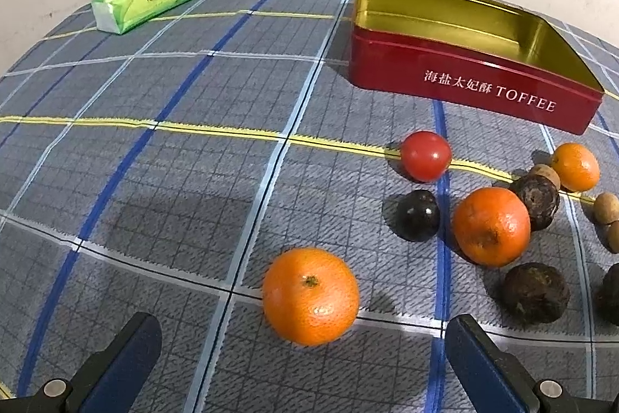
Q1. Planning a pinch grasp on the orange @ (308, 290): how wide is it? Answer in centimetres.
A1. about 3.9 centimetres

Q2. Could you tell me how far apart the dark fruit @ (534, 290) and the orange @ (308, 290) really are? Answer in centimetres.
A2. about 10.8 centimetres

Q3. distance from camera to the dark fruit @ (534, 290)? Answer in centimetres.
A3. about 13.0 centimetres

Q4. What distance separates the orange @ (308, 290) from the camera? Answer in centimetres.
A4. about 12.9 centimetres

